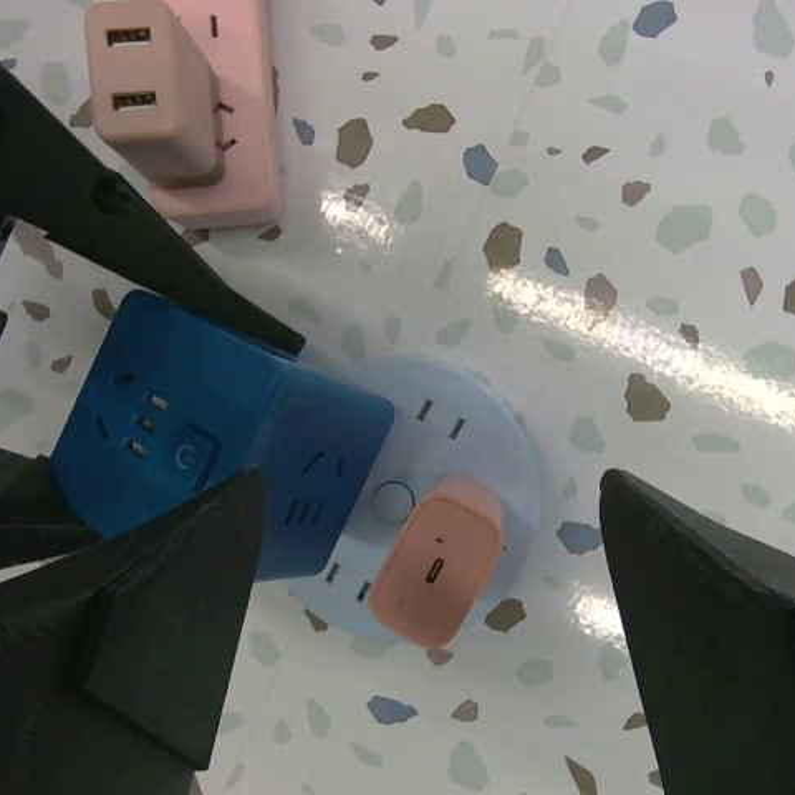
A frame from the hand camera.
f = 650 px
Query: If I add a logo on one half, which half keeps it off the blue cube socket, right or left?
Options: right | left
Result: right
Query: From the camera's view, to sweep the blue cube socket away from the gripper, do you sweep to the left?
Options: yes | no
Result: yes
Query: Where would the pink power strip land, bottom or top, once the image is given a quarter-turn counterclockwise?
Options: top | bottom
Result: bottom
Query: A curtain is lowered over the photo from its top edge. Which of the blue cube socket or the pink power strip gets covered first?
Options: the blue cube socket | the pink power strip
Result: the pink power strip
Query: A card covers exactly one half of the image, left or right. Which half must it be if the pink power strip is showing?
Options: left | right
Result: right
